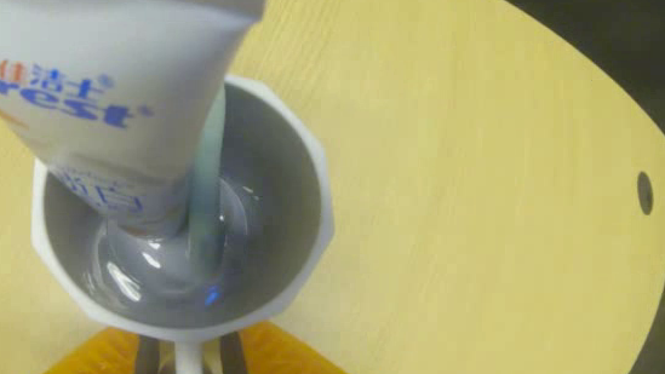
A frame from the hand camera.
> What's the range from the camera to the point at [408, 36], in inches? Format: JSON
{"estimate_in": 11.5}
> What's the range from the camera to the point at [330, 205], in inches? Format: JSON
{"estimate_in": 3.9}
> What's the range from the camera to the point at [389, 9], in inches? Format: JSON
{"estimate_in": 11.7}
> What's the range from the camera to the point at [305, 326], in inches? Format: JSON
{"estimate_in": 8.2}
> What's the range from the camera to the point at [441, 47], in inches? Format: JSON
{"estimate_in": 11.8}
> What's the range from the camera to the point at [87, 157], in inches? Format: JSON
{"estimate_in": 1.9}
